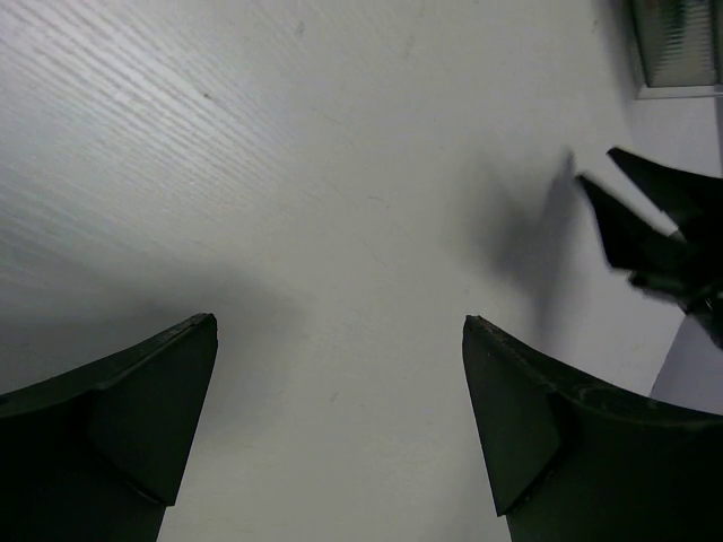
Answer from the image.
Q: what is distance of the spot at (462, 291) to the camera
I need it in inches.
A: 12.2 in
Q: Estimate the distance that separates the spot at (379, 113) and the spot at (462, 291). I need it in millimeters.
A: 142 mm
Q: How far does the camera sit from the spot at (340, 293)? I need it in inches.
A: 9.5 in
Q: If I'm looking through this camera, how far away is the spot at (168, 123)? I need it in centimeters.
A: 16.7 cm
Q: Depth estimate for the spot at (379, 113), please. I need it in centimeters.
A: 22.6 cm
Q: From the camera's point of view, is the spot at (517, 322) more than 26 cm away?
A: yes
